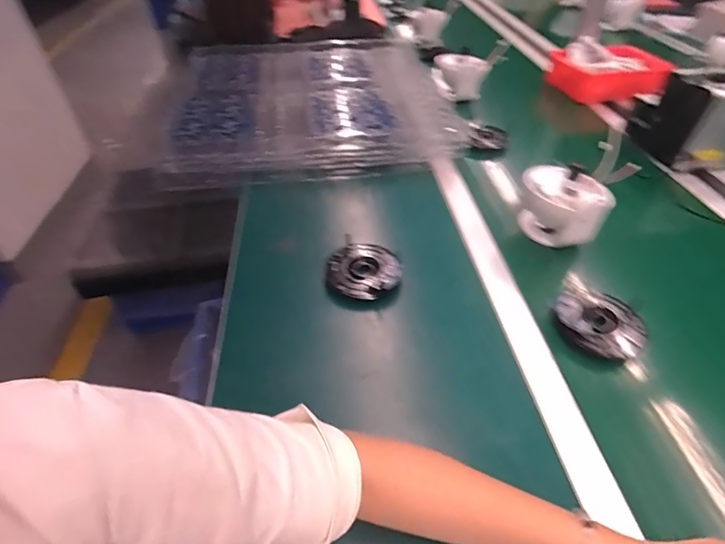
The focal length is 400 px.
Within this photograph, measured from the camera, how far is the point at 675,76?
77.8 cm

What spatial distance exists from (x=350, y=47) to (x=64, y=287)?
3.363 feet

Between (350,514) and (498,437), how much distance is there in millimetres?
216

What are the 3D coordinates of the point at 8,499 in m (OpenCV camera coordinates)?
(-0.111, 0.071, 0.126)

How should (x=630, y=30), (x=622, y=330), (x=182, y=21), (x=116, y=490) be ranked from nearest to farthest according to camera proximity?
(x=116, y=490), (x=622, y=330), (x=630, y=30), (x=182, y=21)

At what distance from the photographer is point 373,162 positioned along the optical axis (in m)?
0.737

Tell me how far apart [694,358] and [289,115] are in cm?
104.2

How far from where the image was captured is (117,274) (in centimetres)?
107.9

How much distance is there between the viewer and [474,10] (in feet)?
4.420

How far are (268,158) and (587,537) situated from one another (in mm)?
660

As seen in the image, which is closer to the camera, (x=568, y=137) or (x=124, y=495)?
(x=124, y=495)

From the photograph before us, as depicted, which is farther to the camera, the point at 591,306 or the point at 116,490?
the point at 591,306

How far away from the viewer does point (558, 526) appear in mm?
274

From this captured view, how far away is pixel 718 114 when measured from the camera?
27.48 inches

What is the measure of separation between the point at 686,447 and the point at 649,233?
0.610 metres

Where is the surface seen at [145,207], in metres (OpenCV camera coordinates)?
(-0.702, -0.208, 1.293)

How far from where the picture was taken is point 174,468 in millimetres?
173

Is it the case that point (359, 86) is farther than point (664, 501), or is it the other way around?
point (359, 86)

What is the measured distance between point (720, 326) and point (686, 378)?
0.443 feet

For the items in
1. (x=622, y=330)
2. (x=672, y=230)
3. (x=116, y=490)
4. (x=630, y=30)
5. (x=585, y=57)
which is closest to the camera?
(x=116, y=490)

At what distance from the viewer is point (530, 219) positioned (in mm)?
653

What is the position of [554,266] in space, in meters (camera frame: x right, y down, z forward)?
(0.304, -0.009, 0.631)

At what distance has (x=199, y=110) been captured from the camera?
2.661 feet
